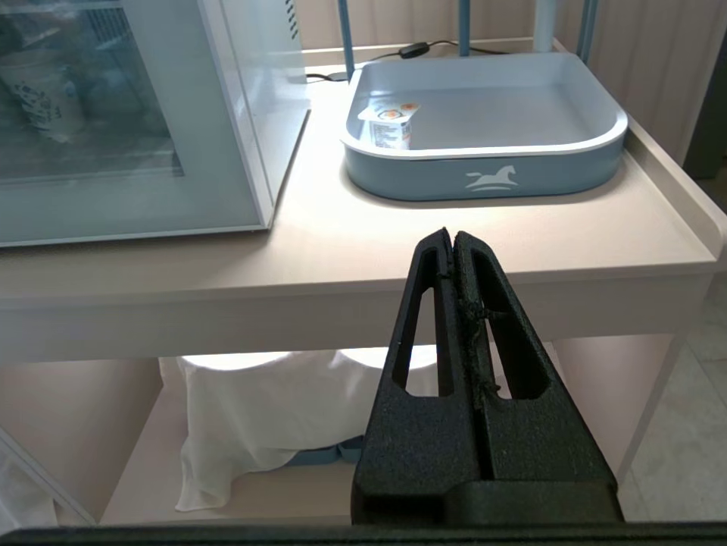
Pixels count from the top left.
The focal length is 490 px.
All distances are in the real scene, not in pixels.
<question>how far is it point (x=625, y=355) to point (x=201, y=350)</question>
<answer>0.534 metres</answer>
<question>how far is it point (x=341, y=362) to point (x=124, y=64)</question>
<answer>0.458 metres</answer>
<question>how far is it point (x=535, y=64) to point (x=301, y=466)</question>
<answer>0.775 metres</answer>
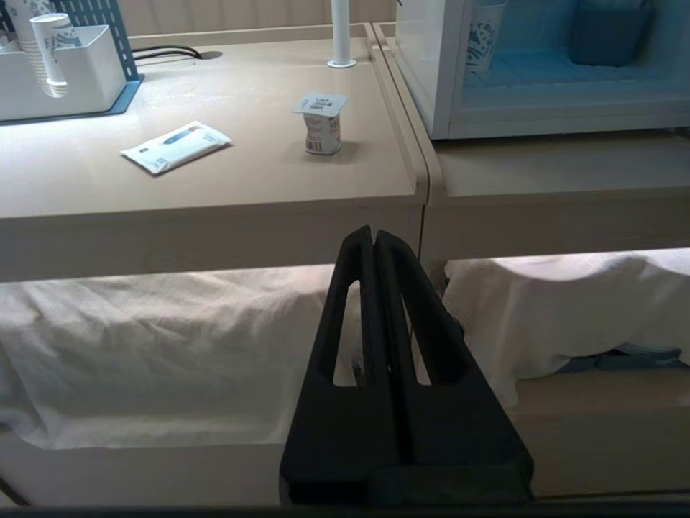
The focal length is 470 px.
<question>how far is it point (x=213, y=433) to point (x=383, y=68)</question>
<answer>0.727 metres</answer>
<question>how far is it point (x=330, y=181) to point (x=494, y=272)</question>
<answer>0.413 metres</answer>
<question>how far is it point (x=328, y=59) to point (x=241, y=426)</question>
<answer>0.739 metres</answer>
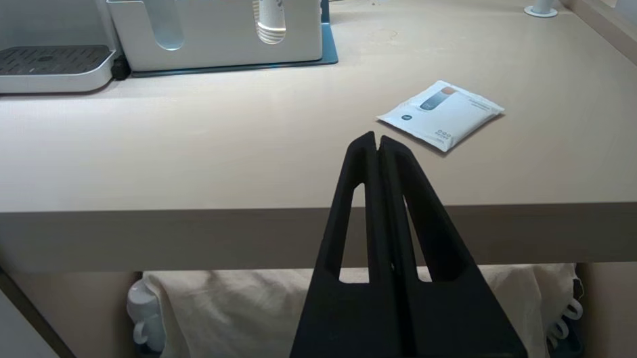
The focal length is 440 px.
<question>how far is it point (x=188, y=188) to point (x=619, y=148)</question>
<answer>0.461 metres</answer>
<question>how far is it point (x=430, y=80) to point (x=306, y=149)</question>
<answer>0.221 metres</answer>
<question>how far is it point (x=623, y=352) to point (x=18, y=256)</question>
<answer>0.831 metres</answer>
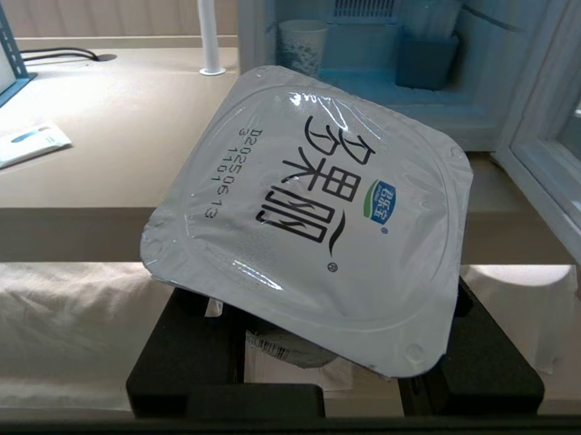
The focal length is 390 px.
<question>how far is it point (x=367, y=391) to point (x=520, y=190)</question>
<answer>0.519 metres</answer>
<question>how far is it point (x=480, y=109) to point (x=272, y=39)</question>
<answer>0.311 metres</answer>
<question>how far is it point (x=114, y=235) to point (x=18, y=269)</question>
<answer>0.446 metres</answer>
